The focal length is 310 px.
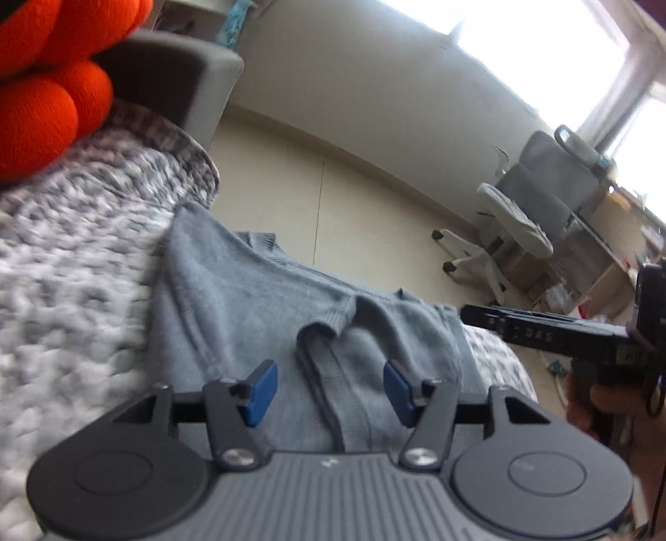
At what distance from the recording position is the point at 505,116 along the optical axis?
1.58 m

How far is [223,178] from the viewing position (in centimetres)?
113.5

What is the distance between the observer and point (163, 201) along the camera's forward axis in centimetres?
33.1

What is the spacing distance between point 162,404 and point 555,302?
1.99 m

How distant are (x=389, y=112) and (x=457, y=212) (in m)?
0.87

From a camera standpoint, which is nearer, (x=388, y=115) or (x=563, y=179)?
(x=563, y=179)

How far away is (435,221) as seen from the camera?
1.97m

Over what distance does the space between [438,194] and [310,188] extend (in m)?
1.05

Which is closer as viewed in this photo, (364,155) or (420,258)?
(420,258)

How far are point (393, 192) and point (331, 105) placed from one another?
0.70m

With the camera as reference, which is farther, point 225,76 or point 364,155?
point 364,155

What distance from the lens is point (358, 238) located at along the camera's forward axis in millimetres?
1285

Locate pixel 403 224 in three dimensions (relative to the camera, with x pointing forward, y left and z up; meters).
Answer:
(1.640, -0.407, 0.376)

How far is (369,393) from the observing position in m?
0.19

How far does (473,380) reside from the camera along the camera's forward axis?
0.881 feet

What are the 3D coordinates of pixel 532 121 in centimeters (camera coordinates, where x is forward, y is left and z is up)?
(156.3, -140.5, 118.2)

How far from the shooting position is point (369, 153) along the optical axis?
1.83 meters

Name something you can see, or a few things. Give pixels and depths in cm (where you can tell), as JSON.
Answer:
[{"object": "grey knit sweater", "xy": [233, 304], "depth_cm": 20.6}, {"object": "ribbed cuff", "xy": [333, 375], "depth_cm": 19.8}, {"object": "orange cushion", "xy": [46, 96]}]
